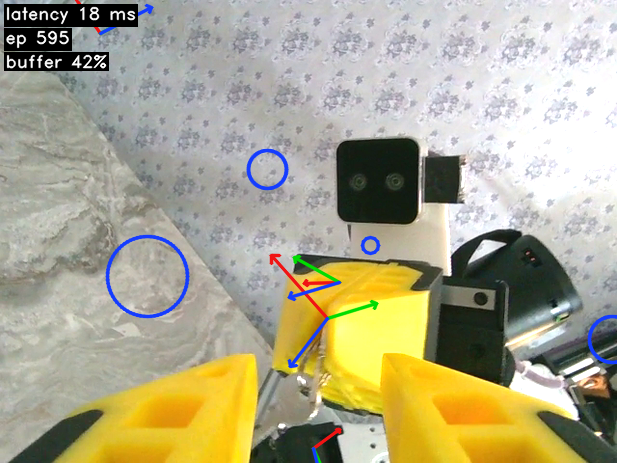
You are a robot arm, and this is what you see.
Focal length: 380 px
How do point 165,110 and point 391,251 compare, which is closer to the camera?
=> point 391,251
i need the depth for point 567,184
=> 599 millimetres
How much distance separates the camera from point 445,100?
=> 605 millimetres
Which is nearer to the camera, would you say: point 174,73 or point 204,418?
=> point 204,418
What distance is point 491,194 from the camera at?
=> 624 millimetres
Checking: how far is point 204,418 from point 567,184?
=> 693 millimetres
